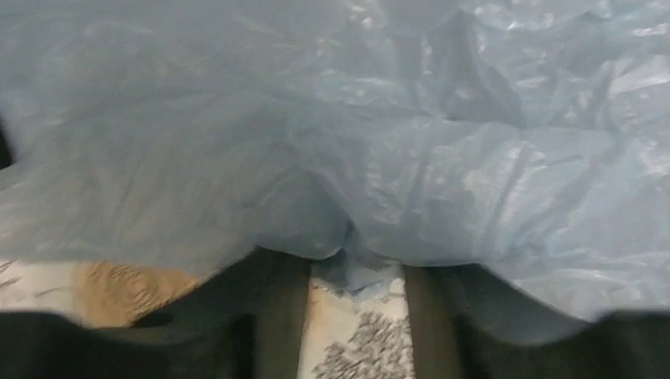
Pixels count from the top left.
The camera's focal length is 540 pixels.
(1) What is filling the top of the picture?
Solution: Crinkled, pale grey-blue plastic, likely a bag
(2) I wonder if the spot at pixel (599, 286) is further away from the camera than the spot at pixel (159, 192).
Solution: yes
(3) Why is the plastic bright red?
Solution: The plastic isn't red; it's a pale bluish grey.
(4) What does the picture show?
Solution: Dark gripper fingers are at a piece of crinkled, pale grey-blue plastic above a white surface with brown and grey patterns.
(5) Could you tell me how far apart the bag at (412, 62) and the spot at pixel (537, 218) really are, in mm?
Solution: 58 mm
